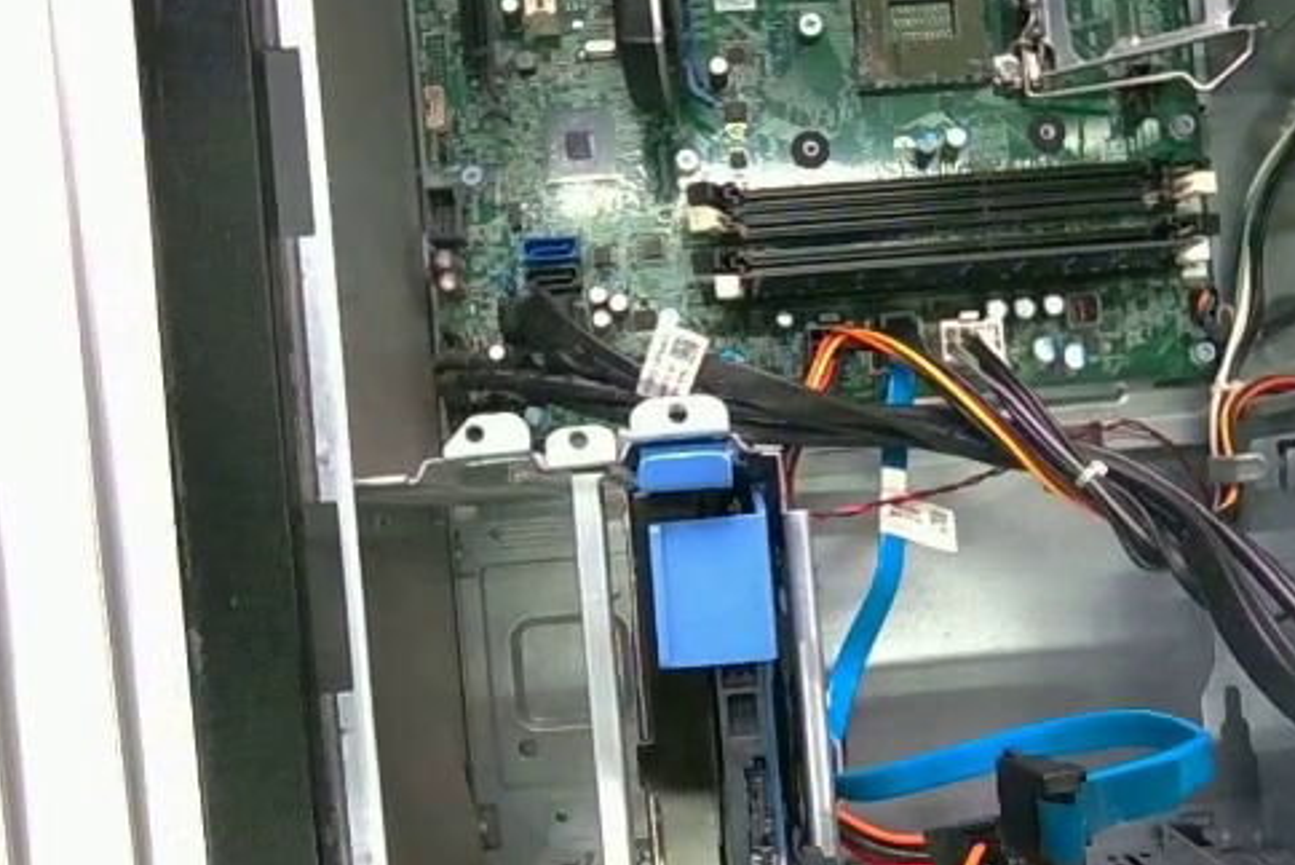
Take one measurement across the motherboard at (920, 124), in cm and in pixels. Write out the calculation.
Real span: about 24.5 cm
Edges: (421, 124), (1200, 124)
Span in the image = 1200 - 421 = 779 px
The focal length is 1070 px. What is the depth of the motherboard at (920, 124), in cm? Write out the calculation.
Depth = focal length * real span / span in the image = 1070 * 24.5 / 779 = 33.7 cm
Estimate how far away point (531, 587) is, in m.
0.342
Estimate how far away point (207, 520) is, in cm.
17.0
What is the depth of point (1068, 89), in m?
0.329
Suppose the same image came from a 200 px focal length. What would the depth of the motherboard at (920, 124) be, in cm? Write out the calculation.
Depth = focal length * real span / span in the image = 200 * 24.5 / 779 = 6.3 cm
